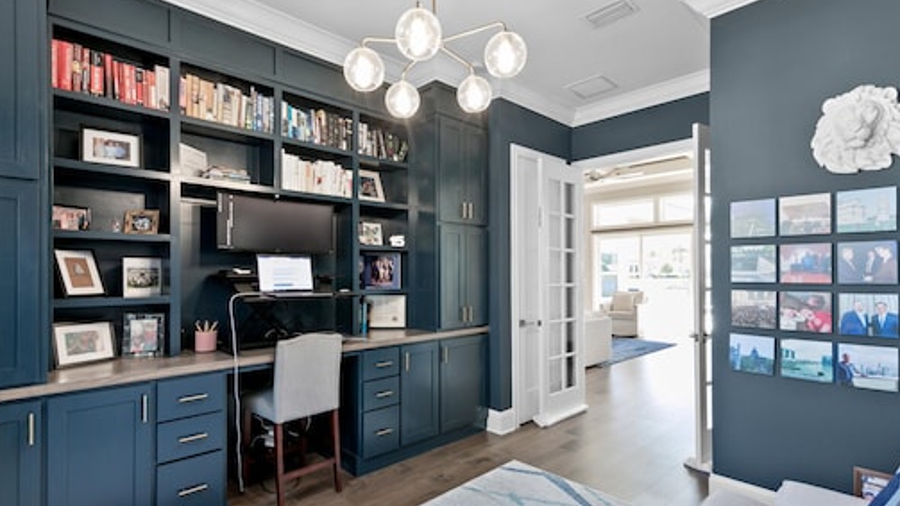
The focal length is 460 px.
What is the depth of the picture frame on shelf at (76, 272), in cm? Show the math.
Edges: (55, 250), (105, 292)
Real size ≈ 33.5 cm
Apparent size = √((105 - 55)² + (292 - 250)²) = 65 px
Distance from the camera = focal length · real size / apparent size = 460 · 33.5 / 65 = 237.1 cm
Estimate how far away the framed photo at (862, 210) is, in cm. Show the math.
Edges: (836, 210), (896, 210)
Real size ≈ 28.8 cm
Apparent size = 896 - 836 = 60 px
Distance from the camera = focal length · real size / apparent size = 460 · 28.8 / 60 = 220.8 cm
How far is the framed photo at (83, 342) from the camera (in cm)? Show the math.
Edges: (52, 344), (114, 344)
Real size ≈ 31.3 cm
Apparent size = 114 - 52 = 62 px
Distance from the camera = focal length · real size / apparent size = 460 · 31.3 / 62 = 232.2 cm
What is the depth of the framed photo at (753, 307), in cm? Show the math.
Edges: (730, 309), (776, 309)
Real size ≈ 25.4 cm
Apparent size = 776 - 730 = 46 px
Distance from the camera = focal length · real size / apparent size = 460 · 25.4 / 46 = 254.0 cm
